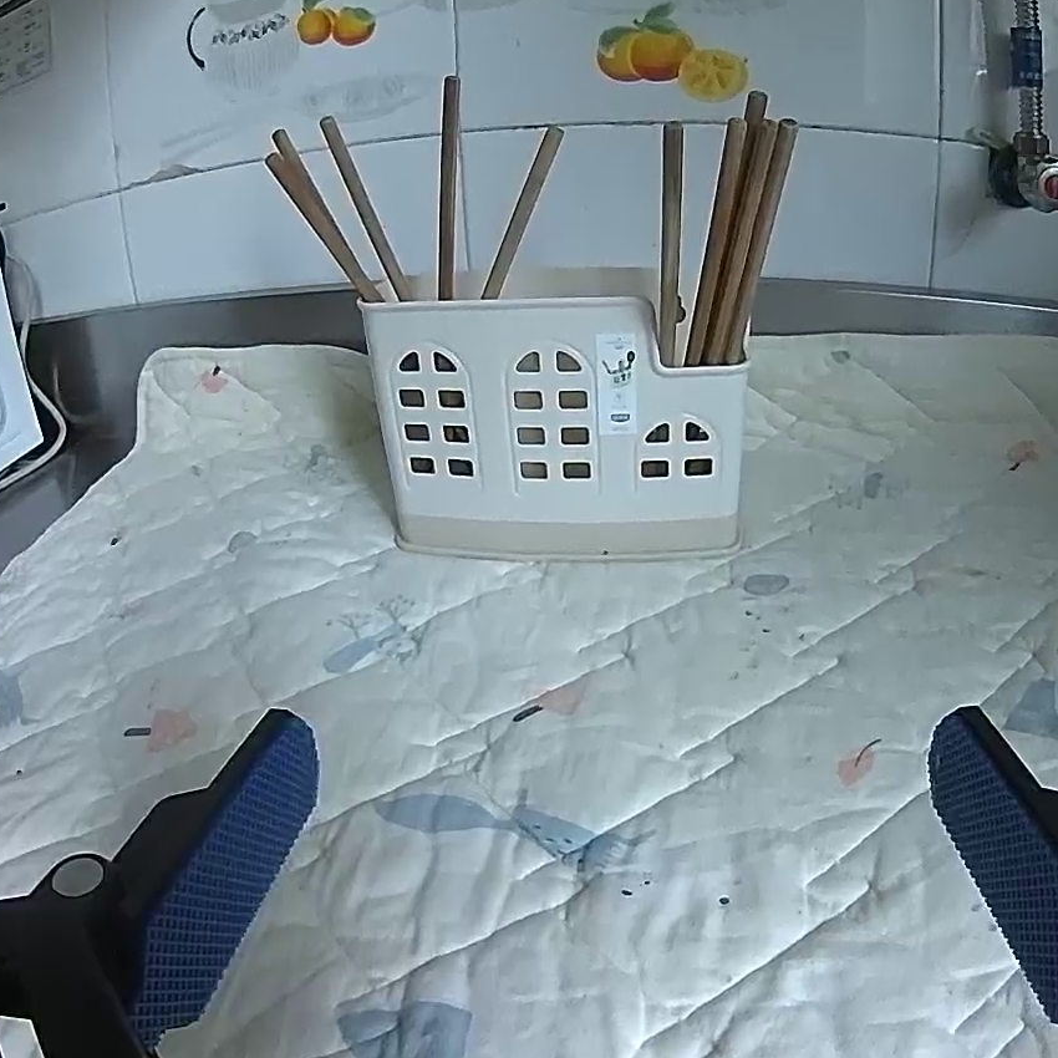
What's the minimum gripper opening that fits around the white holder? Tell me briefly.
Width-wise, the white holder comes in at 7.4 inches.
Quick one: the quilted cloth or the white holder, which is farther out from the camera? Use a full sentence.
Of the white holder and the quilted cloth, the more remote from the camera is the white holder.
